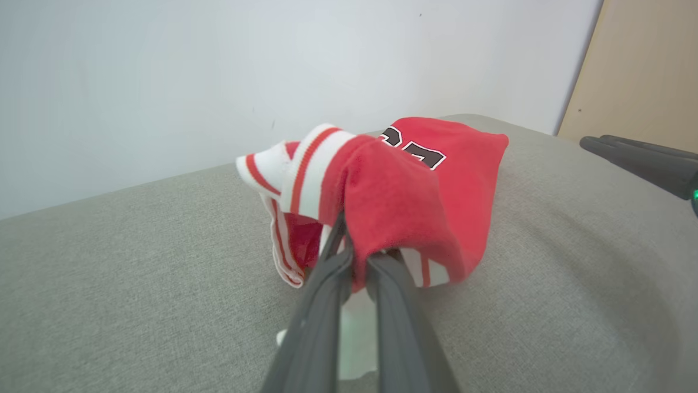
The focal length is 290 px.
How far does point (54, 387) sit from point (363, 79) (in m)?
0.688

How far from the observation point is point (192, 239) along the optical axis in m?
0.265

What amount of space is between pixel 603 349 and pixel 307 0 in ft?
2.182

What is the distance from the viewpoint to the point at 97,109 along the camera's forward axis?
455 millimetres

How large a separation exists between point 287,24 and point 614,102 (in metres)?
1.163

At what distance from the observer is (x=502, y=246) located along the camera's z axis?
0.874 feet

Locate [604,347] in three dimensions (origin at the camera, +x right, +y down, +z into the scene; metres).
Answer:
(0.186, 0.110, 0.188)

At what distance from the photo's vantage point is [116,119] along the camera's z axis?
1.550ft

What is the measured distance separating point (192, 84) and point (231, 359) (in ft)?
1.627

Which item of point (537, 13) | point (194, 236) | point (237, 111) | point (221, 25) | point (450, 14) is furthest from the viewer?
point (537, 13)

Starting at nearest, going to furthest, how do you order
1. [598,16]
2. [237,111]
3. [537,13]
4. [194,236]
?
[194,236], [237,111], [537,13], [598,16]

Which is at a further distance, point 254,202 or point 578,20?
point 578,20

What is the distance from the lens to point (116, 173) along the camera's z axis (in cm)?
50.1

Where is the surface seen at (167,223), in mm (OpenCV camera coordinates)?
(-184, 28, 288)

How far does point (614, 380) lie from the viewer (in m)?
0.169

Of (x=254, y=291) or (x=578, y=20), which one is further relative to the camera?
(x=578, y=20)

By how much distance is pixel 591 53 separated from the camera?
0.999 metres

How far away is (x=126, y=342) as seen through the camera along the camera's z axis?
0.181 m

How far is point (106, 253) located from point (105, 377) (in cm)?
12.6

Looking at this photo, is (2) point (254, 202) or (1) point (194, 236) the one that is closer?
(1) point (194, 236)

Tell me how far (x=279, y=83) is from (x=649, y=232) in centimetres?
62.4

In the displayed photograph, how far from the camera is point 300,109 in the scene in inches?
24.85

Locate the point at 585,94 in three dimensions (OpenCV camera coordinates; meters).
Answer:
(0.915, -0.396, 1.052)
